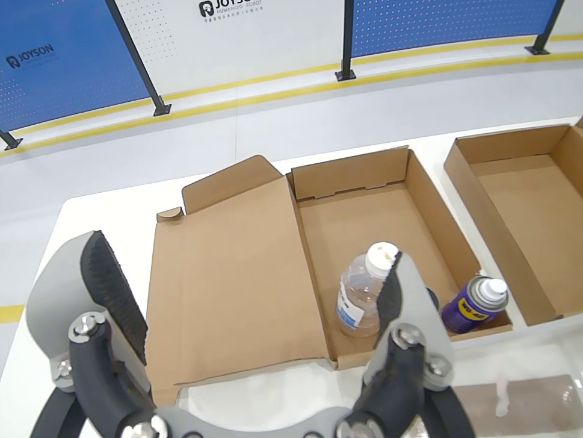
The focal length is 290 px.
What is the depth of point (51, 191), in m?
1.971
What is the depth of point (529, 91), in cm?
179.9
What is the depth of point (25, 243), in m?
1.723
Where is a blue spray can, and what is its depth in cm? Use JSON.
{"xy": [476, 302], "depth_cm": 31.2}
